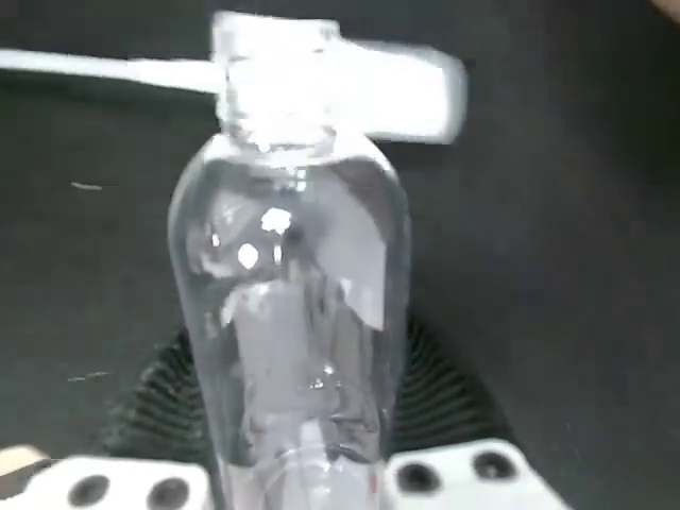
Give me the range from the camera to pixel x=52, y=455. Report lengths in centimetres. Approximately 13.9 cm.
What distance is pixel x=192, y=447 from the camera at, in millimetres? Looks like 89 mm.
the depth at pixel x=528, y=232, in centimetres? Around 11.2 cm.
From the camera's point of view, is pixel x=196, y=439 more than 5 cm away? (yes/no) Yes.
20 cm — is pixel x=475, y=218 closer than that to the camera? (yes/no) Yes.
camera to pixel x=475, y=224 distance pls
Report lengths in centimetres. About 11.1 cm from the camera.
